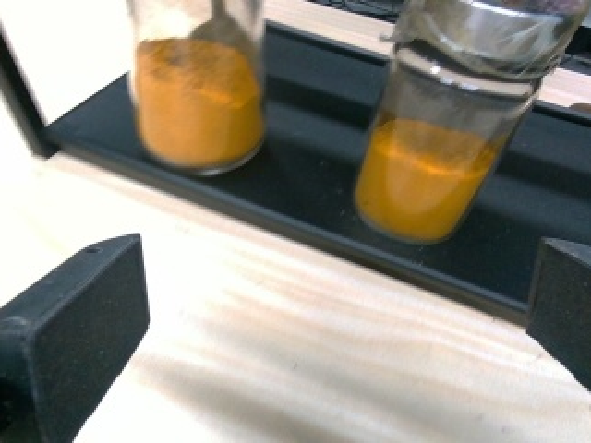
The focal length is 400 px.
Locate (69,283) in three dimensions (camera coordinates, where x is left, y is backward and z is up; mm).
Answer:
(38, -67, -10)

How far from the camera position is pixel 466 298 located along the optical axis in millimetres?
189

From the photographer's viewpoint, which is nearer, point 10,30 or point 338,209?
point 338,209

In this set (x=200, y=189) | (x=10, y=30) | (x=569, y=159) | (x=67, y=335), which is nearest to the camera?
(x=67, y=335)

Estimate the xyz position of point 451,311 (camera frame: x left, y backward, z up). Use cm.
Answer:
(-7.2, -18.3, -4.1)

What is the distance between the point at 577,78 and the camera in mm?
362

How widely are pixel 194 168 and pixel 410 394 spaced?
0.456ft

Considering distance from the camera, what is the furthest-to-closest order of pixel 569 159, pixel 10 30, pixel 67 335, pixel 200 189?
pixel 10 30 → pixel 569 159 → pixel 200 189 → pixel 67 335

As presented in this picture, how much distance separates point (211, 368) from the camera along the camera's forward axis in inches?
6.09

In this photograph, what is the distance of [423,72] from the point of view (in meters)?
0.139

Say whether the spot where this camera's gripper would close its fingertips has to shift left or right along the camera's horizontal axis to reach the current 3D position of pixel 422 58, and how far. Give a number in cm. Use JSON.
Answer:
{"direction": "right", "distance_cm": 3.3}

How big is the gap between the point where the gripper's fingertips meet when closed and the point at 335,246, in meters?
0.072

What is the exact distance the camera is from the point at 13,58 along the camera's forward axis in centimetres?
18.2

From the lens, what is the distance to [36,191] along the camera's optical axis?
0.204 metres

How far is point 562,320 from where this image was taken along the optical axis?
0.267 ft

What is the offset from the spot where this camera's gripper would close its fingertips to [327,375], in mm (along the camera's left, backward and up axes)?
(-3, -45, -54)

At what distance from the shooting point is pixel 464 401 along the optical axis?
156 millimetres

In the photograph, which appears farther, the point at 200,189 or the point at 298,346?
the point at 200,189

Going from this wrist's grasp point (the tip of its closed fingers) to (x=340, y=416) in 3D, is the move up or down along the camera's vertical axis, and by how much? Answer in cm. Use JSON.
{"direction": "down", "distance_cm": 6.6}

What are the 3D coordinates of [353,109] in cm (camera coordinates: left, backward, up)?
(-3.9, -26.7, 7.4)

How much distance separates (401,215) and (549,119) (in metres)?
0.183

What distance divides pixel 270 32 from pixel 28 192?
0.220 m

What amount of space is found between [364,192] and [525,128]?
0.515 ft

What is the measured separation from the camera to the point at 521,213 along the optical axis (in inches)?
8.49

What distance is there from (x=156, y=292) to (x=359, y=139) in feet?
0.480

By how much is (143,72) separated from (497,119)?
144 millimetres

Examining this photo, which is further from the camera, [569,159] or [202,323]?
[569,159]
